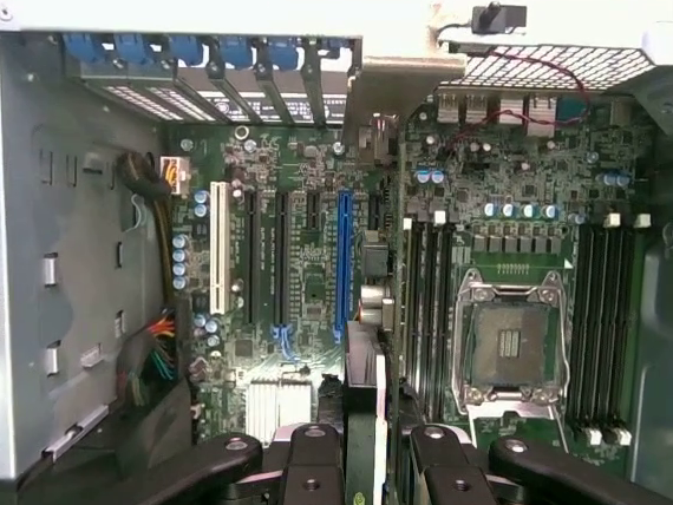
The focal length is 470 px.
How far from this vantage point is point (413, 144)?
30.7 centimetres

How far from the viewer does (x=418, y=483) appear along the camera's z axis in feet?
0.305

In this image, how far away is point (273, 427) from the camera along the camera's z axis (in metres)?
0.319

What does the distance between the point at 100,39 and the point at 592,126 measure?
290mm

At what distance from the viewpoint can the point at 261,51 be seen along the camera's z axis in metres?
0.193

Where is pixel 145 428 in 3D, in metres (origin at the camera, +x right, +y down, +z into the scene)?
(-0.097, 0.090, 0.237)

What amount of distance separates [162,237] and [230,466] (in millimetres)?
241

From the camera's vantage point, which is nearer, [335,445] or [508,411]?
[335,445]

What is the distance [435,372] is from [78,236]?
232mm

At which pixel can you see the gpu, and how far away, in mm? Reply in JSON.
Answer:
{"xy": [368, 400], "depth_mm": 125}

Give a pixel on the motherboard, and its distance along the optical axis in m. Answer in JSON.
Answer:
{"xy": [308, 270], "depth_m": 0.314}

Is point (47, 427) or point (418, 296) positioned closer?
point (47, 427)

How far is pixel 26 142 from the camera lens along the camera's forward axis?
17.8 cm

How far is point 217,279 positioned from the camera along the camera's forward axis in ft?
0.996

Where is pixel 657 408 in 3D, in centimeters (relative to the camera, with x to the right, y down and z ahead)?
(21.1, 10.3, 30.0)

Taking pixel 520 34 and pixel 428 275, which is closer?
pixel 520 34

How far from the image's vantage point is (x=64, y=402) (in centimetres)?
20.7

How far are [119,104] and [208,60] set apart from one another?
3.13 inches

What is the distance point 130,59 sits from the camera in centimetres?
19.1
